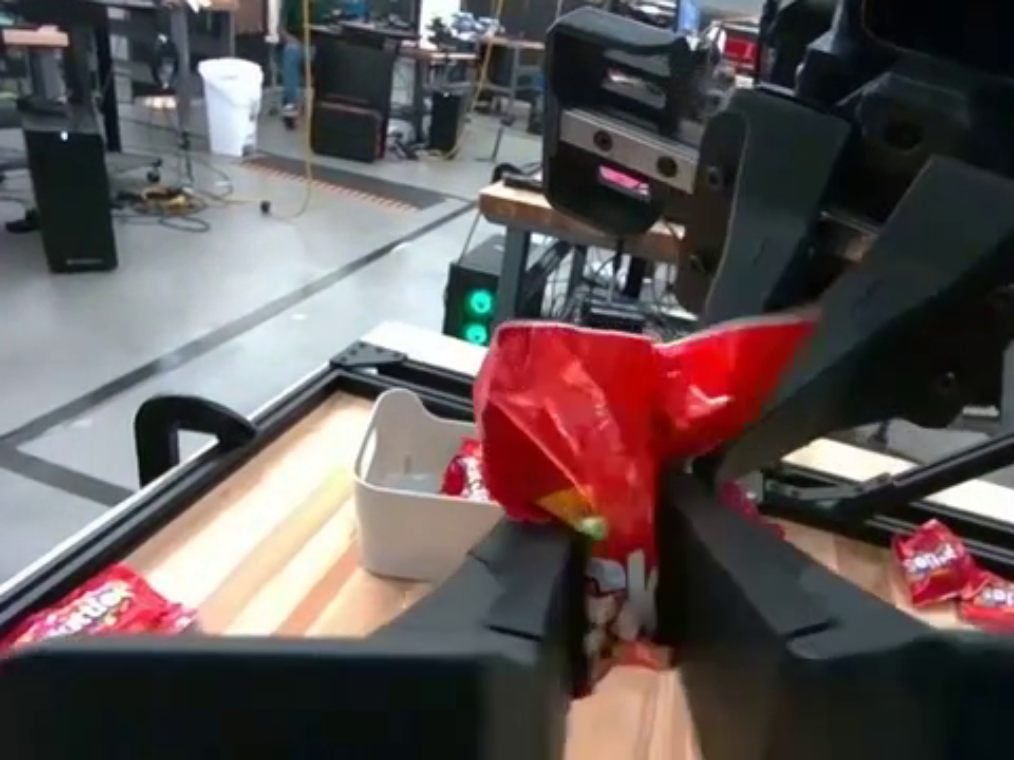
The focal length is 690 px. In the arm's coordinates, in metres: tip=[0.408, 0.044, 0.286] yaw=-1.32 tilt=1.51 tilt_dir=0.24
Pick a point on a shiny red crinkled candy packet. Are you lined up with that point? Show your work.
Shiny red crinkled candy packet: at (609, 431)
Spot straight below the gripper: (625, 505)
Gap right in the picture: about -0.007 m
Gap up in the picture: about -0.012 m (measured parallel to the ground, though from here the point appears above the landing spot)
Picture right, in the arm's axes = (cos(yaw), sin(yaw)) = (cos(-1.32), sin(-1.32)) = (0.248, -0.969)
Picture up, in the arm's axes = (-sin(yaw), cos(yaw)) = (0.969, 0.248)
Move = gap right * picture right + gap up * picture up = -0.007 * (0.248, -0.969) + (-0.012) * (0.969, 0.248) = (-0.013, 0.004) m
Goal = tip + move = (0.408, 0.044) + (-0.013, 0.004) = (0.395, 0.048) m
Distance to move = sqrt((-0.013)^2 + 0.004^2) = 0.014 m
Lined up (within 0.02 m)? 0.014 < 0.02, so yes
